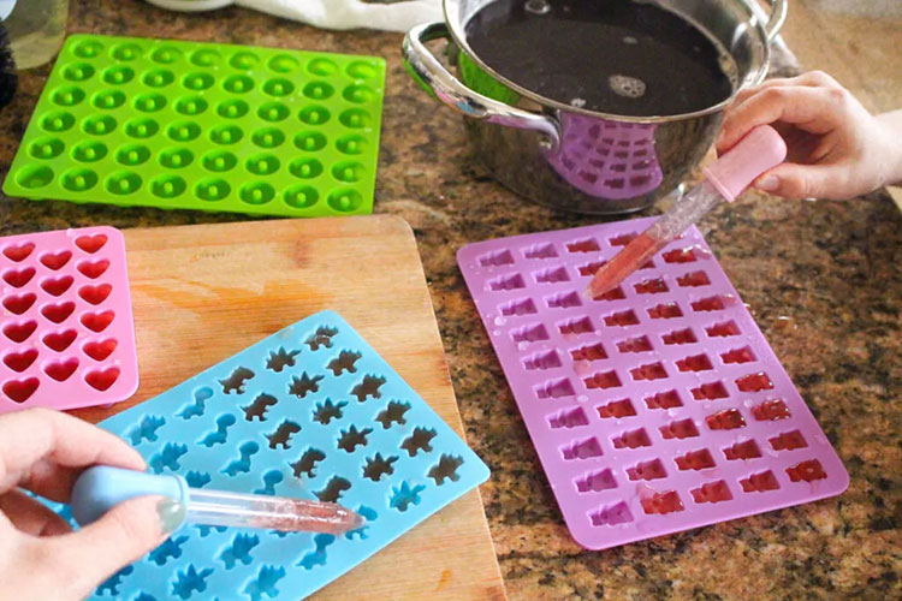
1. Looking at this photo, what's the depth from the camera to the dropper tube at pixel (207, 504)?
Around 535 mm.
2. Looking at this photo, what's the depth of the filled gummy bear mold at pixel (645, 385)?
Around 649 mm.
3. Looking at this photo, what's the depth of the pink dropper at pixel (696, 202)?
Around 674 mm.
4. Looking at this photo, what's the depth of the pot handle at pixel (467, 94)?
Around 657 mm.
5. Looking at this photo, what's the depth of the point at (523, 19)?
Around 720 mm.
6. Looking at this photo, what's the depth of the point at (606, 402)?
Around 642 mm.
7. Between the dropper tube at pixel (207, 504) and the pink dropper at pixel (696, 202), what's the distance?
Around 290 mm.
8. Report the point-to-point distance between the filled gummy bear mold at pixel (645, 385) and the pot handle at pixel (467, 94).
Around 165 mm.
